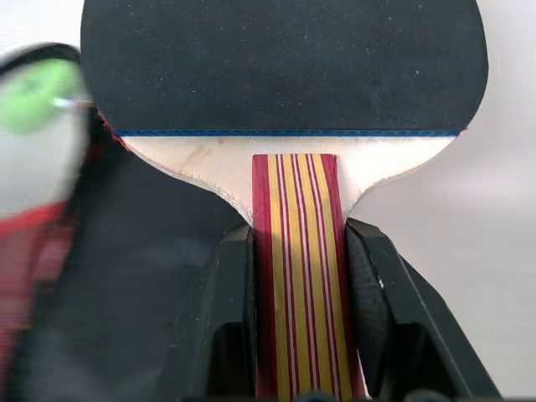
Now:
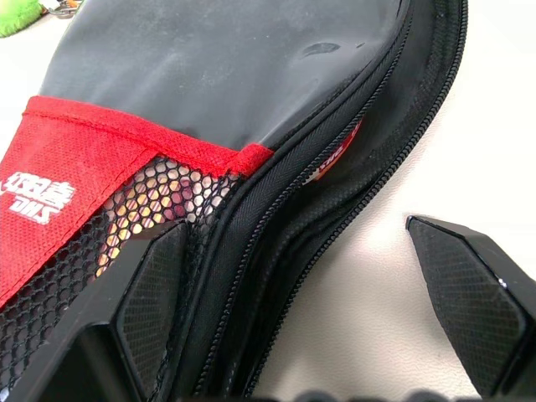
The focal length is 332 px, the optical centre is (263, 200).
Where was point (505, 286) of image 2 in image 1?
on the gripper
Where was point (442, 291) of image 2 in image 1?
on the gripper
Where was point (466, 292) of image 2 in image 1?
on the gripper
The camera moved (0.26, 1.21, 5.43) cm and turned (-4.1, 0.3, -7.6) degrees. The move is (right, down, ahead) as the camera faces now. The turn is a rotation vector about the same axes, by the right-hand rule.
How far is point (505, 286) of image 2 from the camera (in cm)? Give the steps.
In image 1: it moves with the camera, so can't triangulate
Depth by eye ≈ 6.3 cm
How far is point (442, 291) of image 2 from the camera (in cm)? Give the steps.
In image 1: it moves with the camera, so can't triangulate
Depth by eye ≈ 8.3 cm
